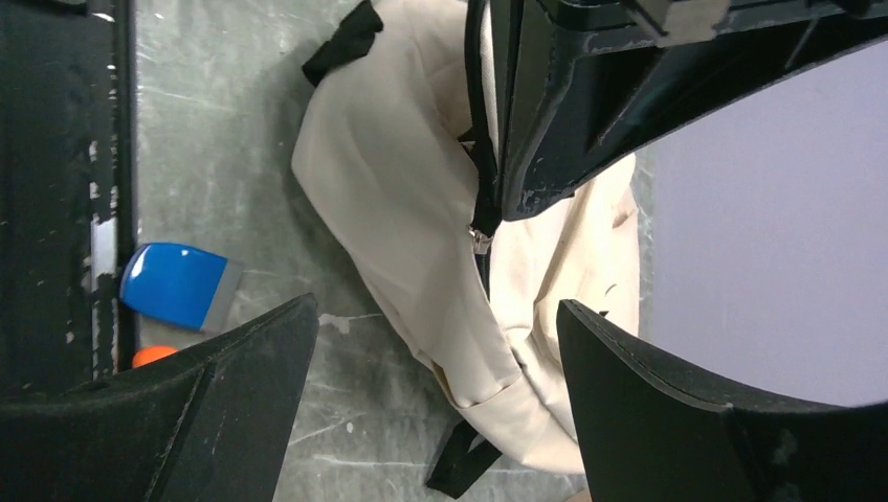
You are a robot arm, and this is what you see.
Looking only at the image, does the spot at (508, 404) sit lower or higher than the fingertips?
lower
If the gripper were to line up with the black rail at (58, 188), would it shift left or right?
left
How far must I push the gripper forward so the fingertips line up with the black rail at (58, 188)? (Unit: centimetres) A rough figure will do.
8cm
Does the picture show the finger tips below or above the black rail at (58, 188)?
below
